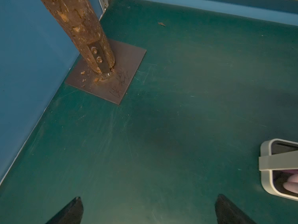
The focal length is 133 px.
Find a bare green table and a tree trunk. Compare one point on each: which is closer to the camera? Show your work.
Bare green table: at (186, 108), depth ≈ 25.5 cm
Tree trunk: at (84, 24), depth ≈ 19.3 cm
Compare the depths: 19.3 < 25.5
Answer: tree trunk
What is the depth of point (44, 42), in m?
0.28
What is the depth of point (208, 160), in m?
0.23
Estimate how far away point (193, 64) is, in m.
0.29
